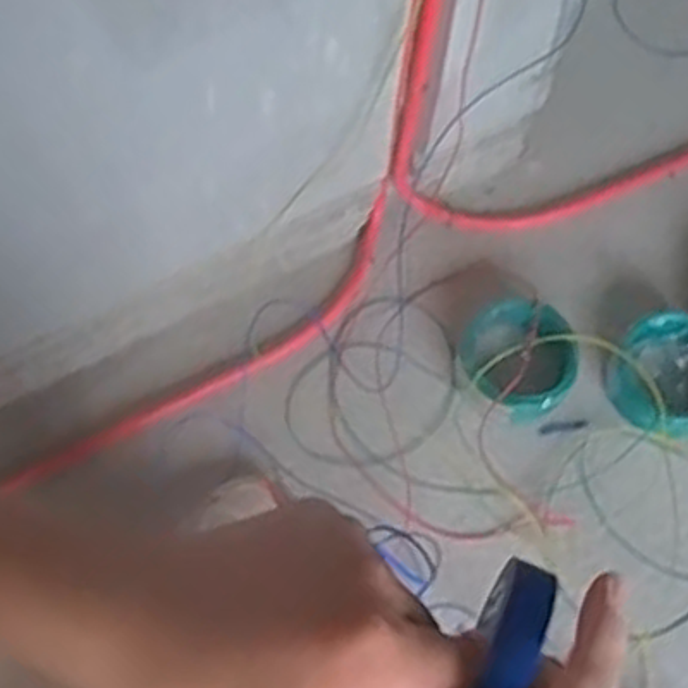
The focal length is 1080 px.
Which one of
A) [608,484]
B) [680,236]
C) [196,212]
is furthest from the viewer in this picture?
[680,236]

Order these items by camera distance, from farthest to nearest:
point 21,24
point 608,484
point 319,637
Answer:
point 608,484 > point 21,24 > point 319,637

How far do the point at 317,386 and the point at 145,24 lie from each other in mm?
693

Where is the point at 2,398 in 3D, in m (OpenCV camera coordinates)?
(-0.475, 0.075, 1.553)

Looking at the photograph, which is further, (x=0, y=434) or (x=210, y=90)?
(x=0, y=434)

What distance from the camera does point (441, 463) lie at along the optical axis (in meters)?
1.537

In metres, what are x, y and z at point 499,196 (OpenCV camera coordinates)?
(0.252, -0.238, 1.737)

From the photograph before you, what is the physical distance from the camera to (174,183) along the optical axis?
4.288 ft

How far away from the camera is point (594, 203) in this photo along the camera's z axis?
5.708 feet

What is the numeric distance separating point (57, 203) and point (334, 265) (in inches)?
21.92

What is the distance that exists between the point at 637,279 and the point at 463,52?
0.555m

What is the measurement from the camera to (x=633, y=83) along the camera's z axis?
71.00 inches

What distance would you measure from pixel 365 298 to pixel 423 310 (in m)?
0.090

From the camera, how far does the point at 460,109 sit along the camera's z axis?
138.7 cm

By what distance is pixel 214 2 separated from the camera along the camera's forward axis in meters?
1.053

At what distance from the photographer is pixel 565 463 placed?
5.103ft

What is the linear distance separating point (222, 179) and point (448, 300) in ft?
1.471

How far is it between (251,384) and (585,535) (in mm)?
528

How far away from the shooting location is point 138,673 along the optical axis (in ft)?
1.141

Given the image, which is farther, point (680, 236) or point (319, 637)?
point (680, 236)

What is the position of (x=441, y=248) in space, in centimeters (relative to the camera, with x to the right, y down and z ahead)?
(15.1, -14.7, 166.6)

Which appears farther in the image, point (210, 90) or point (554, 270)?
point (554, 270)

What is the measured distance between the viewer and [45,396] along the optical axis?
1587 millimetres
